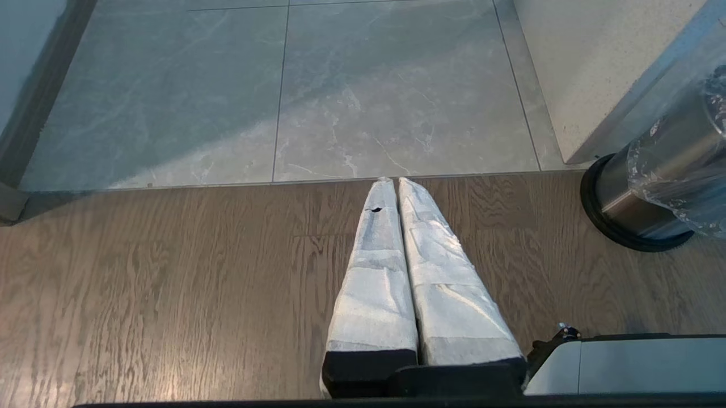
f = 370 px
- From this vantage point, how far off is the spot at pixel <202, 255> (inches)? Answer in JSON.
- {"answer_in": 30.7}
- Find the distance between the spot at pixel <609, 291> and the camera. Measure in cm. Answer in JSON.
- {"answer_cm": 72.4}
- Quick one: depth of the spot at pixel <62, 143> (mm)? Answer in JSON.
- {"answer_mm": 917}
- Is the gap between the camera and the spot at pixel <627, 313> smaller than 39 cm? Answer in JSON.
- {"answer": false}
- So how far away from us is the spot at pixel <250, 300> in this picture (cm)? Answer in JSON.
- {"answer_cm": 73.5}
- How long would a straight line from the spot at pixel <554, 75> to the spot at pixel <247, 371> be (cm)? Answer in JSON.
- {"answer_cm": 93.1}
